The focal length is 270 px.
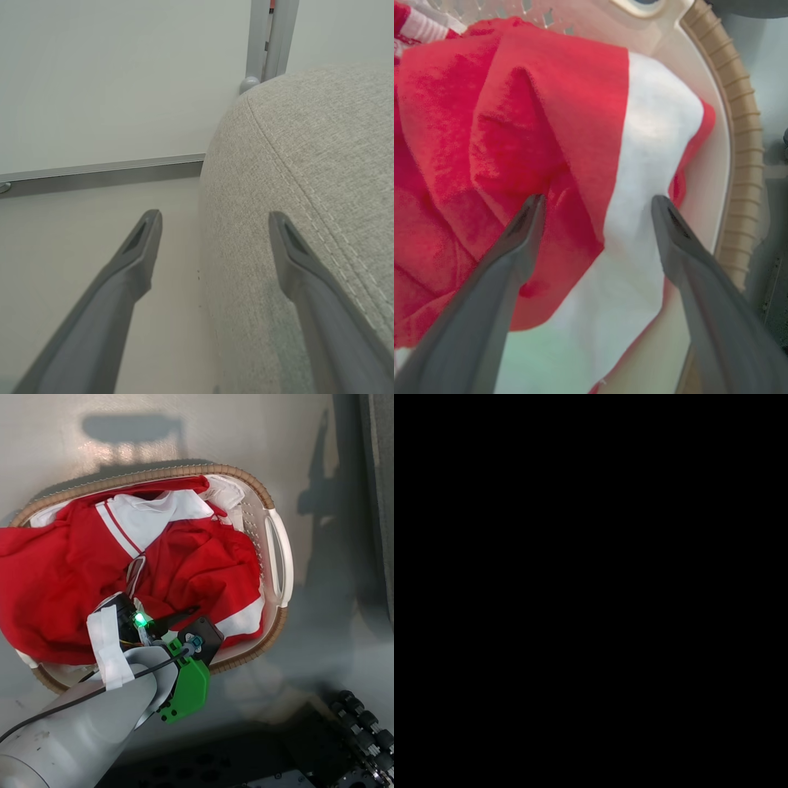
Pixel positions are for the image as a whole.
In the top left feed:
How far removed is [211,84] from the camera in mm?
488

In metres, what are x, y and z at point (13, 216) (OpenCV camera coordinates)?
(-0.411, 0.044, 0.614)

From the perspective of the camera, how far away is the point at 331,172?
143 millimetres

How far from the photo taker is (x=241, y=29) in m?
0.444

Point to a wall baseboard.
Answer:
(20, 180)

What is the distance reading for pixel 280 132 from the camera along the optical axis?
0.614 feet

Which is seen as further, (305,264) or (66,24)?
(66,24)

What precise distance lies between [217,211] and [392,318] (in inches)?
5.65

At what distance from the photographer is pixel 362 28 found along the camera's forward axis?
44.8 cm

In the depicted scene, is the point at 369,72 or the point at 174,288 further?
the point at 174,288

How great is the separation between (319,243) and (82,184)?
623 millimetres

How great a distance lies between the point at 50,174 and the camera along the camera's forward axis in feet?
1.826

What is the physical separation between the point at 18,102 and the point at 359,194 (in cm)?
53.1

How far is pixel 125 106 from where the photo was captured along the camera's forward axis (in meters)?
0.494

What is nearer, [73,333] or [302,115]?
[73,333]

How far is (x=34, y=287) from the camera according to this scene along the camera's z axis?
0.474 meters

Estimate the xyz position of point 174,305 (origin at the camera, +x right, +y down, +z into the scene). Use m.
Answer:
(-0.037, 0.173, 0.425)

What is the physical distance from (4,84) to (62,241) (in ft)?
0.960
